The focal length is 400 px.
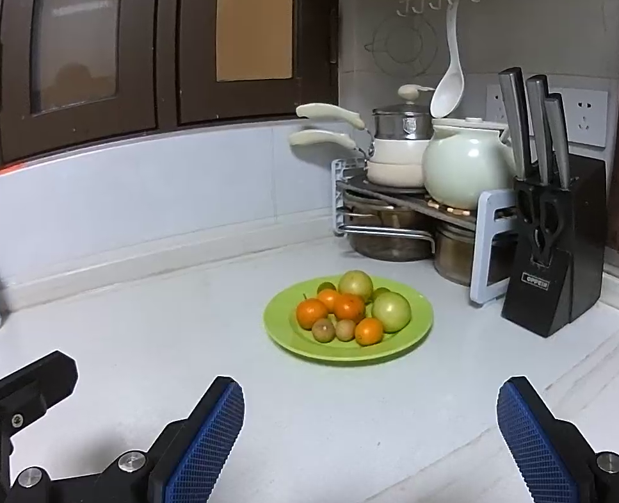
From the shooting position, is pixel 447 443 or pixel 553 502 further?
pixel 447 443

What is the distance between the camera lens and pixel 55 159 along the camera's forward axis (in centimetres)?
58.9

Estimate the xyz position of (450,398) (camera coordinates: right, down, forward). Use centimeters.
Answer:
(14.0, 14.9, 36.2)

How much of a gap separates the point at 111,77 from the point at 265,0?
1.170 ft

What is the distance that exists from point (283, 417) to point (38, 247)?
0.572 m

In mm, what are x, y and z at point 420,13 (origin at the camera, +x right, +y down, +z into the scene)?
(200, -474, 654)

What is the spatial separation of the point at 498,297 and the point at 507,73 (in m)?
0.339

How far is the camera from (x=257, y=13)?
2.389ft

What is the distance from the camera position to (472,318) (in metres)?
0.503

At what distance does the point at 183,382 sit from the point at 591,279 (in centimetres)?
55.0

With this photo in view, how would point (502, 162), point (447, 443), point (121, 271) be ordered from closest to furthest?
point (447, 443)
point (502, 162)
point (121, 271)

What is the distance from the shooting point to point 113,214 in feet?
2.177

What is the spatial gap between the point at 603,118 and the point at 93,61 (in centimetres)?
89.4

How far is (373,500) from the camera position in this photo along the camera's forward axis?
25.8 centimetres

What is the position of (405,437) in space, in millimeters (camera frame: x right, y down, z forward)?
(82, 167, 318)

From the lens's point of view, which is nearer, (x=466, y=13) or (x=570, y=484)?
(x=570, y=484)

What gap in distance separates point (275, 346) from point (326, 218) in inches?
16.54

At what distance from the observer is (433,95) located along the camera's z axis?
0.634 m

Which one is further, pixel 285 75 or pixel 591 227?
pixel 285 75

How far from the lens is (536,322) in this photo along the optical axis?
44.4cm

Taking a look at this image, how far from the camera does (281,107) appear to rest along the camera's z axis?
80.7cm

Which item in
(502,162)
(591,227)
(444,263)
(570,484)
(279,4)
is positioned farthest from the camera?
(279,4)

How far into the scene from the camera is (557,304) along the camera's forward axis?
0.416 metres
